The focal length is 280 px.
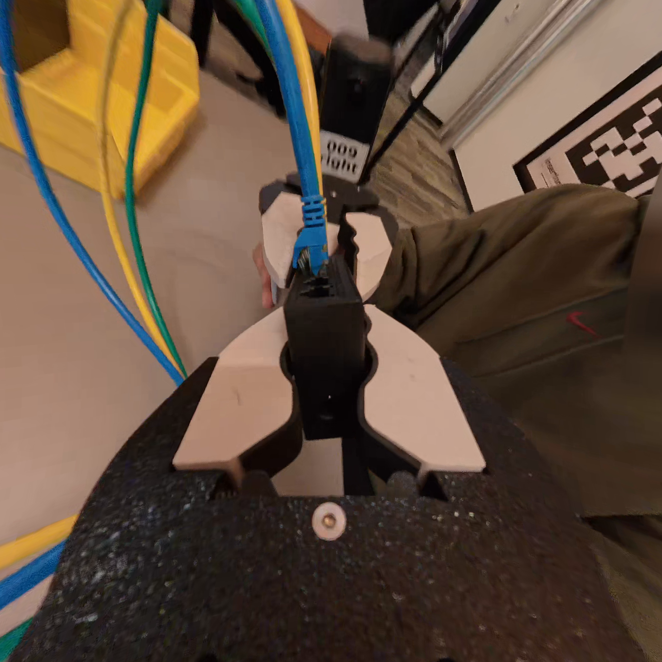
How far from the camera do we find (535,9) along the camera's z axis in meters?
2.638

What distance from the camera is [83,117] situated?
0.244m

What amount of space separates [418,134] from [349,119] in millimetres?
3667

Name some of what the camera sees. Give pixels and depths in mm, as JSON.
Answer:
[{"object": "yellow bin", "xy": [72, 93], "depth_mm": 347}, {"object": "switch", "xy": [324, 343], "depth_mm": 86}]

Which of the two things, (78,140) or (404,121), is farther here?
(404,121)

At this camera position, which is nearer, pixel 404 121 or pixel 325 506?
pixel 325 506

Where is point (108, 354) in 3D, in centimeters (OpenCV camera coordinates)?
(-22.0, 2.4, 27.4)

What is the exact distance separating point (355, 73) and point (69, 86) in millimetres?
412

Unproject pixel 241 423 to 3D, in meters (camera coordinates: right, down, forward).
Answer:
(-0.023, 0.024, 0.071)

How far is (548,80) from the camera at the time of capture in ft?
8.465

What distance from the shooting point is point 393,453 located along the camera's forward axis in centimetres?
6.7

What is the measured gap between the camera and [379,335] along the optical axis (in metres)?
0.104

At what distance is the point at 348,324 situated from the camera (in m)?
0.083

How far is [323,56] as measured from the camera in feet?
1.674

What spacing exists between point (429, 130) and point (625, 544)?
13.584 feet

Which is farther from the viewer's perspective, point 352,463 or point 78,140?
point 352,463

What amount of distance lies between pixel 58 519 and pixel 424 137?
13.018 ft

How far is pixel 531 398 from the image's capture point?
12.77 inches
